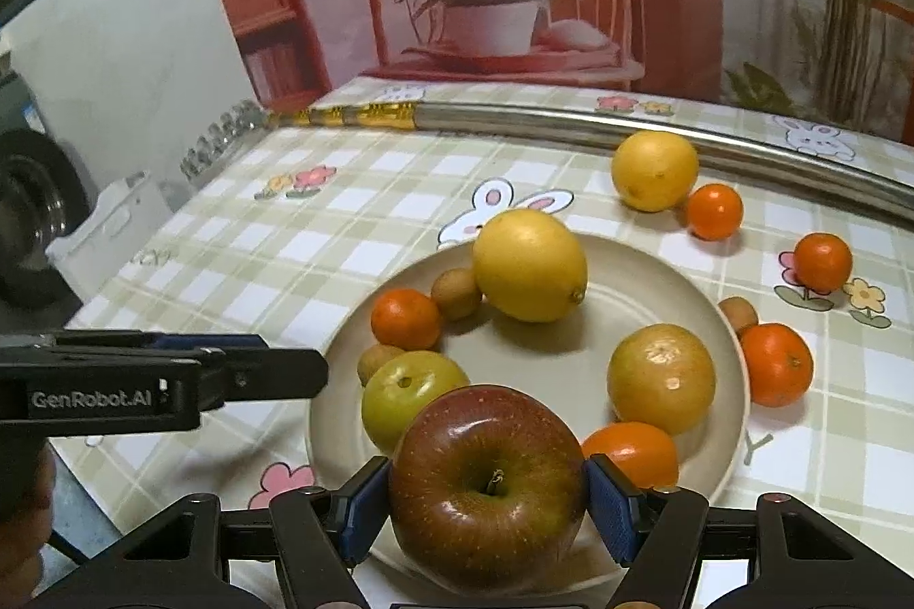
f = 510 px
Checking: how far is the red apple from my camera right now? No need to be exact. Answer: About 5 inches
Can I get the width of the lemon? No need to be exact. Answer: About 2 inches
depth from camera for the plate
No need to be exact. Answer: About 8 inches
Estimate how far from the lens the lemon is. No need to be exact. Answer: About 9 inches
